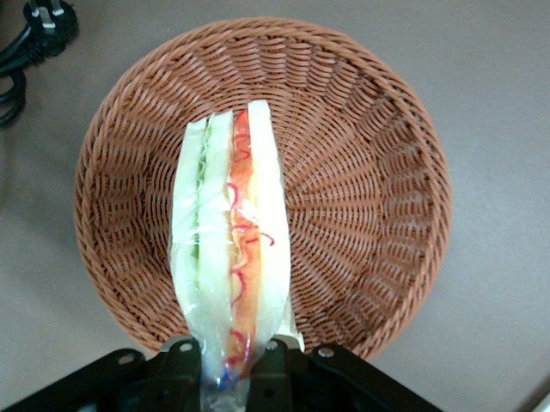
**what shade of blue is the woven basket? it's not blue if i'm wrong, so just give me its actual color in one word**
brown

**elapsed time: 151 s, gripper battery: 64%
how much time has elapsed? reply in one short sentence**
151 seconds have elapsed.

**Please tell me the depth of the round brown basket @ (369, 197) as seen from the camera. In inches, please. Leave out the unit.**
12

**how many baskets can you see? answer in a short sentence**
there is one basket in view.

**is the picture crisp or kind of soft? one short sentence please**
the picture is a bit soft and grainy, though the main things are still easy to make out.

